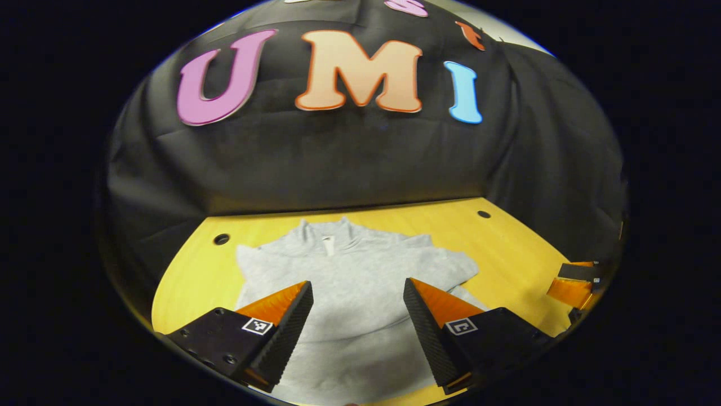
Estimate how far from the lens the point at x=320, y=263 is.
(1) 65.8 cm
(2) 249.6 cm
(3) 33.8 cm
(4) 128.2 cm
(3) 33.8 cm
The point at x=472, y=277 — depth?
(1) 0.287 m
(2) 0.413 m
(1) 0.287 m
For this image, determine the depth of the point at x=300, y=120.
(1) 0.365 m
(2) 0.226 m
(1) 0.365 m
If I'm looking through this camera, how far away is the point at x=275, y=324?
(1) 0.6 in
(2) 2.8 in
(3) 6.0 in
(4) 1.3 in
(2) 2.8 in
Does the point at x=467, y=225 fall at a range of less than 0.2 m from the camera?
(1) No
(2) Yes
(1) No
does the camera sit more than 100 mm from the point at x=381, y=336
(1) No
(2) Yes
(2) Yes
